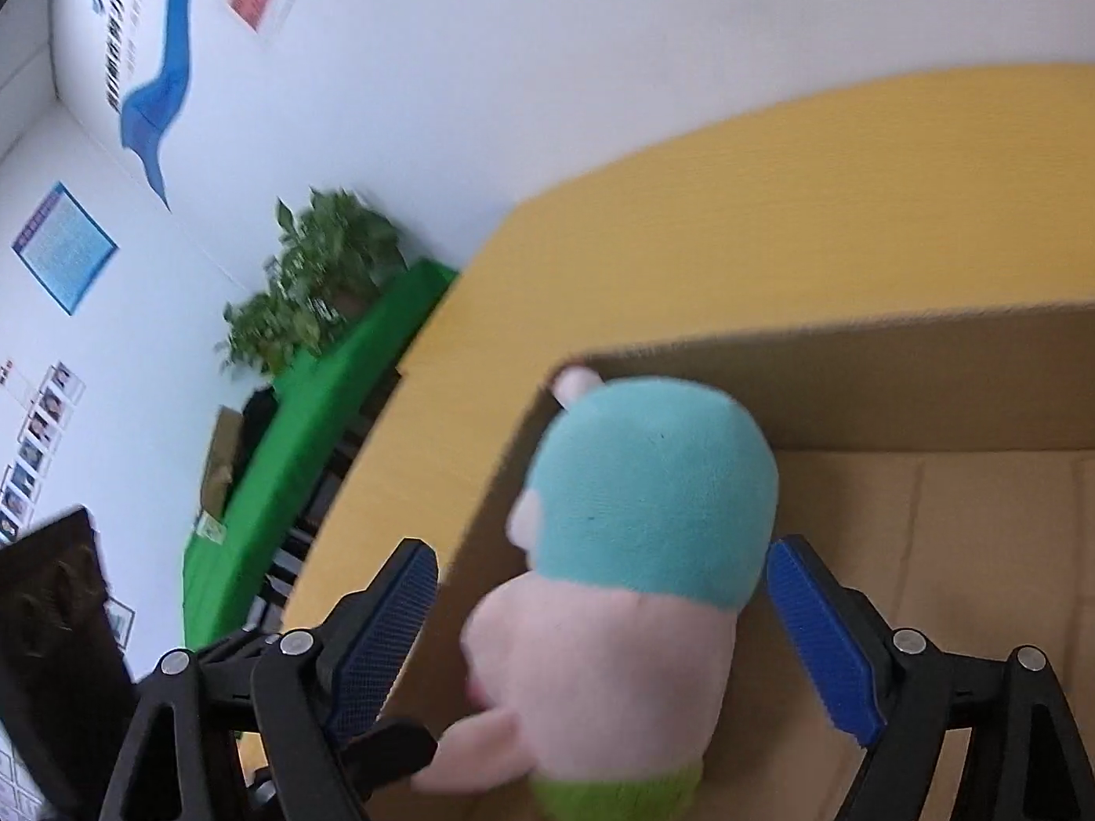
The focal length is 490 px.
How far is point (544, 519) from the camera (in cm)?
15.2
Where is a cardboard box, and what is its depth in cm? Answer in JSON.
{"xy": [1014, 479], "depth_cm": 13.7}
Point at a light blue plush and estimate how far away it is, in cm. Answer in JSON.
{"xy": [653, 479], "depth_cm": 14.1}
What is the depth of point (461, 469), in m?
0.409
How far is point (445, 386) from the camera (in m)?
0.526
